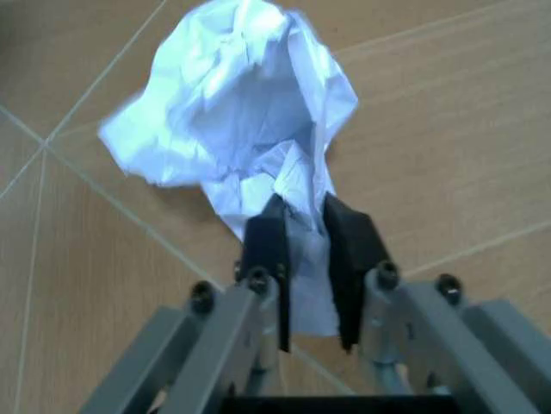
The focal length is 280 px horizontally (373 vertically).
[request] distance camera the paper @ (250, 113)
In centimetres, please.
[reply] Around 13.5cm.
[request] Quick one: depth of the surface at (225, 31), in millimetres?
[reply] Roughly 140mm from the viewpoint.
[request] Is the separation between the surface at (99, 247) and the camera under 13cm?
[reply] Nope
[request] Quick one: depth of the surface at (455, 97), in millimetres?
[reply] 196mm or so.
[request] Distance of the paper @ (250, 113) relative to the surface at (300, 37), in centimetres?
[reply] roughly 3.5cm
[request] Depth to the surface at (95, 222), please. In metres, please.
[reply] Maybe 0.178m.
